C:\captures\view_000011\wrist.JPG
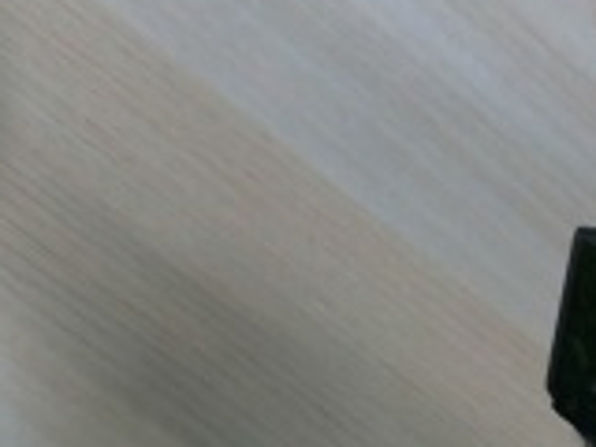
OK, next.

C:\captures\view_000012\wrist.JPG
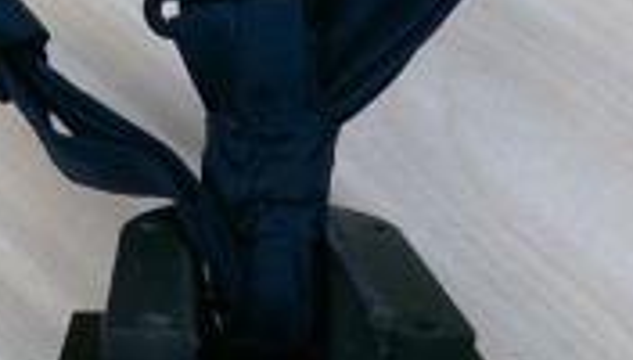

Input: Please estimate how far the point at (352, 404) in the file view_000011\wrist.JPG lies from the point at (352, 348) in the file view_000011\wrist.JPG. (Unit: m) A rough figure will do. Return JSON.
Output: {"answer_m": 0.01}
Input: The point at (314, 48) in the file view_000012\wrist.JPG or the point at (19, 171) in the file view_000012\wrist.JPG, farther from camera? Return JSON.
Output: {"answer": "point at (19, 171) in the file view_000012\\wrist.JPG"}
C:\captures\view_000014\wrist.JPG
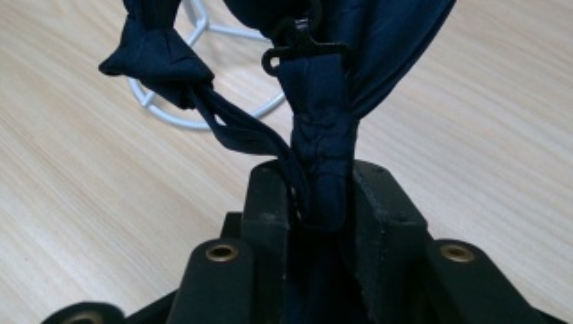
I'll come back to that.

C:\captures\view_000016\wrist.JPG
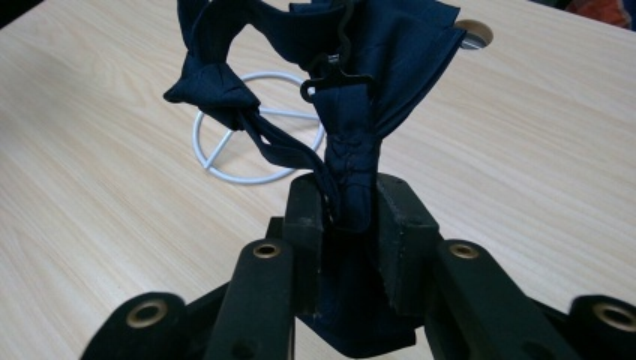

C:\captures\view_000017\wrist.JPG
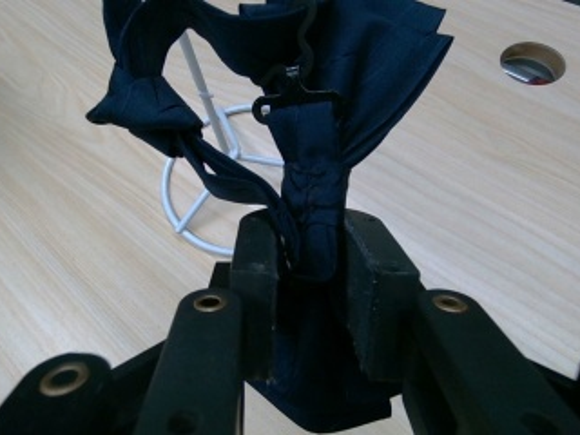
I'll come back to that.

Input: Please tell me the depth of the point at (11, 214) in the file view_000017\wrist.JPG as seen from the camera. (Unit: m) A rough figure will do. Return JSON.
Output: {"answer_m": 0.31}
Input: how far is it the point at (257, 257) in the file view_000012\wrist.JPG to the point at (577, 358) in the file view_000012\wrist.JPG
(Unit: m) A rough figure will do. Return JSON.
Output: {"answer_m": 0.11}
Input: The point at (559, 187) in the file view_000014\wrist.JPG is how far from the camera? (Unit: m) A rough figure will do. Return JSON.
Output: {"answer_m": 0.24}
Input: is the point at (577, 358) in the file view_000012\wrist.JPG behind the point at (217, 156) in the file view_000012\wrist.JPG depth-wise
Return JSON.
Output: {"answer": true}
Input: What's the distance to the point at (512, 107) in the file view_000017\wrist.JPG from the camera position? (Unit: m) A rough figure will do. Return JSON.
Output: {"answer_m": 0.31}
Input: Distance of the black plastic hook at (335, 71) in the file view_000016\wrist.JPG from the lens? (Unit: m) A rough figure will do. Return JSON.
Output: {"answer_m": 0.09}
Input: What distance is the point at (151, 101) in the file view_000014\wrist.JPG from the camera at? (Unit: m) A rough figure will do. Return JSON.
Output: {"answer_m": 0.27}
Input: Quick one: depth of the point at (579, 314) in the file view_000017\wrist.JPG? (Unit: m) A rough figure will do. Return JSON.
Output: {"answer_m": 0.24}
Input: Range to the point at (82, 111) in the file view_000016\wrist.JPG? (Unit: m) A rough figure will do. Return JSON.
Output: {"answer_m": 0.36}
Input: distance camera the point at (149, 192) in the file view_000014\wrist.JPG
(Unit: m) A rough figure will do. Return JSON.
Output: {"answer_m": 0.25}
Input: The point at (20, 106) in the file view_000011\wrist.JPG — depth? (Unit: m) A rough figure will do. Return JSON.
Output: {"answer_m": 0.13}
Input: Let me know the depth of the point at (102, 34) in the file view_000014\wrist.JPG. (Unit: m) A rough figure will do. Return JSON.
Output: {"answer_m": 0.30}
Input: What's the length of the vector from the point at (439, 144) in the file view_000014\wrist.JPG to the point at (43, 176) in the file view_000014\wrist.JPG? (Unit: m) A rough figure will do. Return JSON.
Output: {"answer_m": 0.27}
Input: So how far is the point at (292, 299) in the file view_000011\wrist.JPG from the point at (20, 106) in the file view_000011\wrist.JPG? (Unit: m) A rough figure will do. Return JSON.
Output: {"answer_m": 0.06}
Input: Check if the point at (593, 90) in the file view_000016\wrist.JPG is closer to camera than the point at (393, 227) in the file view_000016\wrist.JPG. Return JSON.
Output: {"answer": false}
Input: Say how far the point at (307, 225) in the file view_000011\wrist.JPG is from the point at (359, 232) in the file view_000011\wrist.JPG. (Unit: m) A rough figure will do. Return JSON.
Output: {"answer_m": 0.01}
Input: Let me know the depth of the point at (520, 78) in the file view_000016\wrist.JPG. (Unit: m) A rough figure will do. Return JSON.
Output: {"answer_m": 0.32}
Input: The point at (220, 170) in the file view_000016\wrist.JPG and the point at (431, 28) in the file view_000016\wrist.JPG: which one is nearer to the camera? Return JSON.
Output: {"answer": "point at (431, 28) in the file view_000016\\wrist.JPG"}
